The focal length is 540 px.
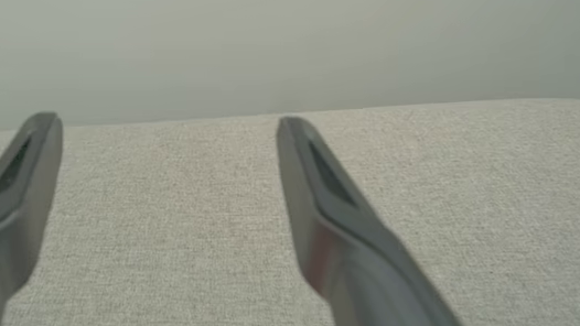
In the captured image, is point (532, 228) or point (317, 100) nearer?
point (532, 228)

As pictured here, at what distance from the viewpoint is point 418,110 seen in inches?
19.48

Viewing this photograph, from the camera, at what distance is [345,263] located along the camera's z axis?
8.1 cm

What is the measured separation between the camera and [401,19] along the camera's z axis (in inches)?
25.47

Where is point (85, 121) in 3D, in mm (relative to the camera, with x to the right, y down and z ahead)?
(-277, -52, 711)

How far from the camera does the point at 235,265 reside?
0.320 meters

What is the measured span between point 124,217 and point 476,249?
0.206m

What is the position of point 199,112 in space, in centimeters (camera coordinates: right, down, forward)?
(-11.6, -6.4, 70.8)

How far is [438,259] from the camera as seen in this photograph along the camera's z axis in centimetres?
33.3

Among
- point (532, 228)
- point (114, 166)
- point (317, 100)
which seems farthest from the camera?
point (317, 100)

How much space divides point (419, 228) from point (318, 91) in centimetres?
36.6

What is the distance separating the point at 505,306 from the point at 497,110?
0.232 m

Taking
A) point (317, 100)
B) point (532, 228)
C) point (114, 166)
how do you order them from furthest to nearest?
point (317, 100)
point (114, 166)
point (532, 228)

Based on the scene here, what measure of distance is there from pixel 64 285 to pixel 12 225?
0.244 meters

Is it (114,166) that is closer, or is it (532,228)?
(532,228)

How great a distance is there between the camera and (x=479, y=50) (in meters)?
0.674

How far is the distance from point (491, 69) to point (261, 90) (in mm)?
262

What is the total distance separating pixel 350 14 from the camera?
0.640 meters

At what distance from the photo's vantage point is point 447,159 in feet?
1.388

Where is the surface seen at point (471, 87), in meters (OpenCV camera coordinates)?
(0.208, -0.092, 0.703)

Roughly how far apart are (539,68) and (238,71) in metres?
0.340

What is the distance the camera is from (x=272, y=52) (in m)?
0.662
